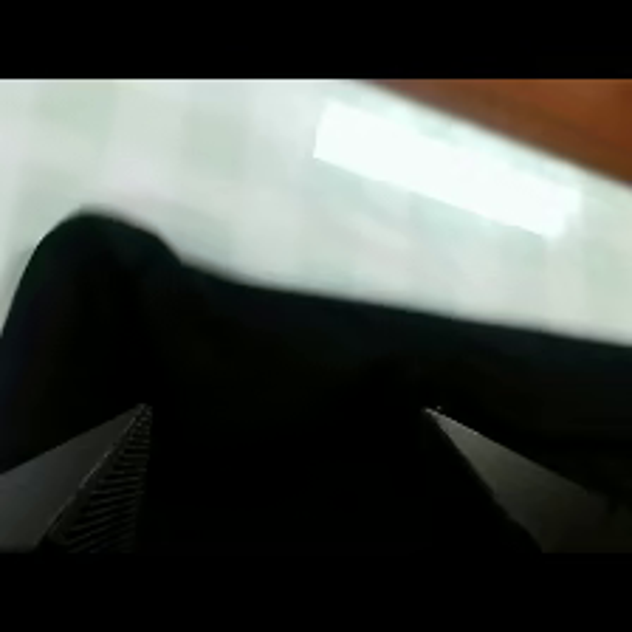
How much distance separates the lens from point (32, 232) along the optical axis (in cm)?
32.6

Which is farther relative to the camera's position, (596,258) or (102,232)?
(596,258)

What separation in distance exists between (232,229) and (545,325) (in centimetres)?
22.5

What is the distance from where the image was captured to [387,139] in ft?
1.416

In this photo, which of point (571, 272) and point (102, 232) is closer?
point (102, 232)

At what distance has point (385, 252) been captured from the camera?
16.25 inches

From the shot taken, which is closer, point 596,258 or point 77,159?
point 77,159

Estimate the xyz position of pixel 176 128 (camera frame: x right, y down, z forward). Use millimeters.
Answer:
(-65, -109, 371)

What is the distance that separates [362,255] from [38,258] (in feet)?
0.598

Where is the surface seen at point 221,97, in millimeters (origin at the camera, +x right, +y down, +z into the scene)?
(-42, -131, 387)

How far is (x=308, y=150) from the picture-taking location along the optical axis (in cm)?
40.4

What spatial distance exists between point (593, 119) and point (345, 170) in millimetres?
234

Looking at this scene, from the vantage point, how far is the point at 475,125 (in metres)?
0.467

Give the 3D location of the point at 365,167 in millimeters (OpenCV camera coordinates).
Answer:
(44, -99, 419)

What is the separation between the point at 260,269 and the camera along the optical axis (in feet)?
1.229

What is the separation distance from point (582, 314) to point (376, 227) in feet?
0.555

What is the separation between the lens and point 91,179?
0.344m

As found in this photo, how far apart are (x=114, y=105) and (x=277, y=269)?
0.402ft

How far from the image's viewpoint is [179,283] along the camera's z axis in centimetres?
34.5

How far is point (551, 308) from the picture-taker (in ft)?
1.512

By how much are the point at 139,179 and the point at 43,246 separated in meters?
0.062
